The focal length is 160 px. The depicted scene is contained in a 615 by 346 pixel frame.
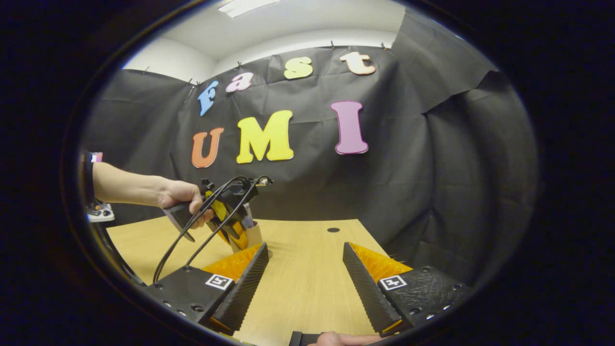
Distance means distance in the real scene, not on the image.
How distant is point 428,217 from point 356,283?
795mm

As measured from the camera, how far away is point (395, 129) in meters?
0.640

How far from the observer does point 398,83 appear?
2.021 ft

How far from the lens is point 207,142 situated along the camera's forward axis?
899 mm

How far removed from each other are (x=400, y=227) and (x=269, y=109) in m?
1.045

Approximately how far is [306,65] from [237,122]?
25.12 inches

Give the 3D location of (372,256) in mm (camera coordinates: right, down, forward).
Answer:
(54, 77, 108)

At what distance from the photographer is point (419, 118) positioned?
598mm

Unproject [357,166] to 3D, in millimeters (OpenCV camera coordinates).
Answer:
(225, -55, 694)

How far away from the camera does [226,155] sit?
2.800 ft

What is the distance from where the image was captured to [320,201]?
2.460ft

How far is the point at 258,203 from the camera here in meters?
0.795

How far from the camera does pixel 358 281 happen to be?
9.0 centimetres

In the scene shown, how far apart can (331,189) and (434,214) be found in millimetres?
584

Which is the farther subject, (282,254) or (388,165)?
(388,165)

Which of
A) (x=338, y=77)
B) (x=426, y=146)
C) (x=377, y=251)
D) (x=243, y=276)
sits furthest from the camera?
(x=338, y=77)

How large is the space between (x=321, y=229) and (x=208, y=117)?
119.3 centimetres

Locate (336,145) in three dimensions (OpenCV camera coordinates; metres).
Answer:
(0.124, -0.168, 0.701)

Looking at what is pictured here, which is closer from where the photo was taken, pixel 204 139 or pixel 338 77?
pixel 338 77

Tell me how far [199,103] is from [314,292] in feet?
5.343

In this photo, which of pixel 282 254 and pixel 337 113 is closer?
pixel 282 254

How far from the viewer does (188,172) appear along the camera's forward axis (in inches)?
35.86

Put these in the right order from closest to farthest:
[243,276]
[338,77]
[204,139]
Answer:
1. [243,276]
2. [338,77]
3. [204,139]
